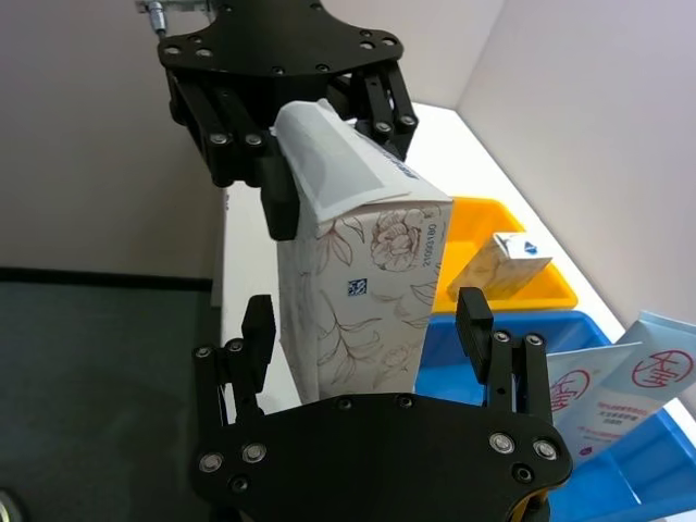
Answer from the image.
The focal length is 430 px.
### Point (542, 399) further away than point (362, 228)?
Yes

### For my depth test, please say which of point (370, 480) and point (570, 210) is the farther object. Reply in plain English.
Point (570, 210) sits farther back.

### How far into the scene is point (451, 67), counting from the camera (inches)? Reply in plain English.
Around 33.9 inches.

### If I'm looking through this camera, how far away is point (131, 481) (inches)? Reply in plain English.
32.7 inches from the camera.

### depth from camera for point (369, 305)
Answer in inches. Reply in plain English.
Roughly 4.8 inches.

